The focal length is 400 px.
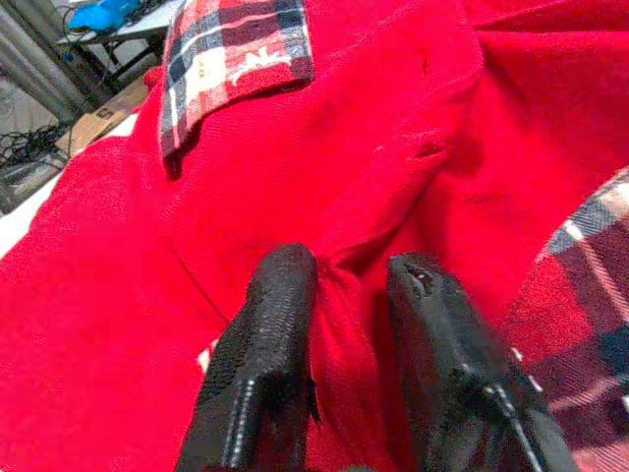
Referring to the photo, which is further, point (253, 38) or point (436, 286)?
point (253, 38)

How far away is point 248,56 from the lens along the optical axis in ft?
0.480

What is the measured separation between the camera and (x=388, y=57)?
128 millimetres

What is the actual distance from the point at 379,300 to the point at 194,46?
0.422 ft

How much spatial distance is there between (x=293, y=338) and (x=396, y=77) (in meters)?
0.096

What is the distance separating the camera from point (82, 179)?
215 mm

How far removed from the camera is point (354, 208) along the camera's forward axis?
0.355 ft

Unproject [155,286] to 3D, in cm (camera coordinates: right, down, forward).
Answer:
(-5.9, 1.8, 14.7)

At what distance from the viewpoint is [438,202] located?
108mm

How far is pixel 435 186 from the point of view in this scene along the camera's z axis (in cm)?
10.9

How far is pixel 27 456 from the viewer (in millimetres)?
138

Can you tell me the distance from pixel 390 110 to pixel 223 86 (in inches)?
2.38

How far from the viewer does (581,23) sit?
11.1 centimetres

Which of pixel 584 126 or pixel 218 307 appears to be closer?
pixel 584 126

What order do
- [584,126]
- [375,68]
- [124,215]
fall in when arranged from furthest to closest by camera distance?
[124,215]
[375,68]
[584,126]

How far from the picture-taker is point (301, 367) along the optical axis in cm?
6.5

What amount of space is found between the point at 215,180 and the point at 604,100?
10.6cm

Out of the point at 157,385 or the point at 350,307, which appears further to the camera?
the point at 157,385

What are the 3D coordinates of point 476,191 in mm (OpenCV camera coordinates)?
(42, -12, 107)

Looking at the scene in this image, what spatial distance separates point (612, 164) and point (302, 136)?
0.081 meters

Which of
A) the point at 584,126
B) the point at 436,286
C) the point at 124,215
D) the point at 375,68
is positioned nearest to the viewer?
the point at 436,286

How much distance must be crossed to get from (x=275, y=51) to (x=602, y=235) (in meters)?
0.116

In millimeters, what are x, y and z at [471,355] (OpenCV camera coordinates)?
(23, 18, 62)
